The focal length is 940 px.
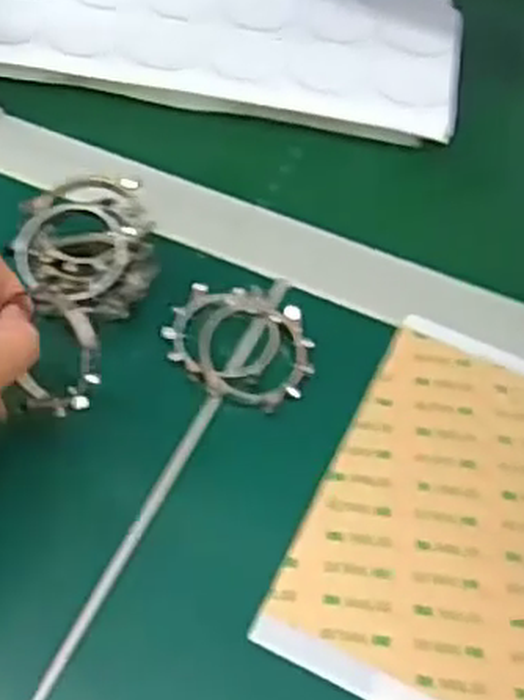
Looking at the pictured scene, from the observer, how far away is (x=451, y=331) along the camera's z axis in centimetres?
43.2

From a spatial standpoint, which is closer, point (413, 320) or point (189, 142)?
point (413, 320)

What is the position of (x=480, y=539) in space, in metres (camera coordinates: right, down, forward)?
(0.086, 0.074, 0.373)

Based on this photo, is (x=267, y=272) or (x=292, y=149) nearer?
(x=267, y=272)

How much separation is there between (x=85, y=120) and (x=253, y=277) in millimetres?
151

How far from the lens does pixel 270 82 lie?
0.522 meters

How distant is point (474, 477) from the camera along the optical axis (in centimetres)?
38.8

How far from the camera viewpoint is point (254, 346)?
0.419 meters

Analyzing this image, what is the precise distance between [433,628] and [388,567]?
1.09 inches

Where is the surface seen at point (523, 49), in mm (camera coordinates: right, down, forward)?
(206, -237, 732)

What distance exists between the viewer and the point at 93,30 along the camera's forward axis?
541 mm

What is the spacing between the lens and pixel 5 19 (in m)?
0.541

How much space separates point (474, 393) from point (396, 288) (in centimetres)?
6.5

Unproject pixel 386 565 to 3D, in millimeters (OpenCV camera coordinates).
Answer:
(48, 83, 365)

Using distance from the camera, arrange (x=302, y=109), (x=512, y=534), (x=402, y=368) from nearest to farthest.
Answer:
(x=512, y=534) < (x=402, y=368) < (x=302, y=109)

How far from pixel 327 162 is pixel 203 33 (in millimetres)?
109

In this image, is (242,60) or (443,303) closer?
(443,303)

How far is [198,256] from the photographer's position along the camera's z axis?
1.497ft

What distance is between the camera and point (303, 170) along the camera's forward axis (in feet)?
1.694

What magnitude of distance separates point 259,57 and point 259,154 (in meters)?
0.059

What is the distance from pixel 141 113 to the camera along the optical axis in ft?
1.723

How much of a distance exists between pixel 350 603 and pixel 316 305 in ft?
0.473

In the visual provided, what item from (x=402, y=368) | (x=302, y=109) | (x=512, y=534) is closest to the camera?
(x=512, y=534)
